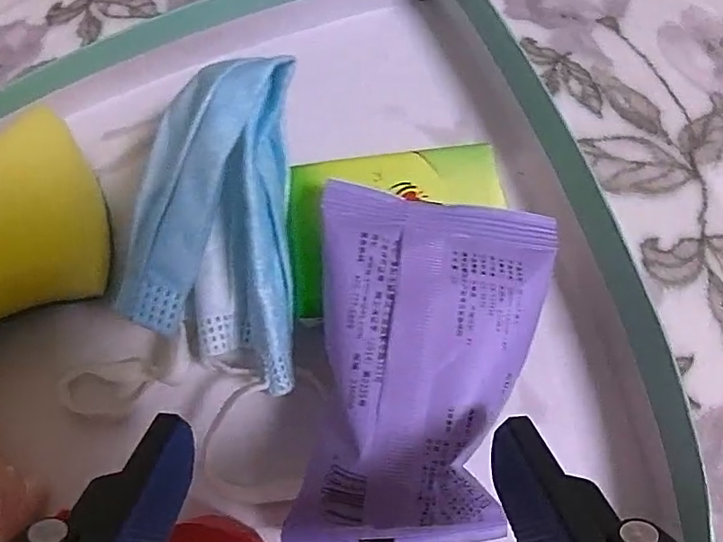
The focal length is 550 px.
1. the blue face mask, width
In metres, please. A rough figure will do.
approx. 0.04 m
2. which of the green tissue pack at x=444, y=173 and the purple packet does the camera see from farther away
the green tissue pack
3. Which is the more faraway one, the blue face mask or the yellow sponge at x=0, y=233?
the yellow sponge
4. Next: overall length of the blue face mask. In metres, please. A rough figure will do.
approx. 0.08 m
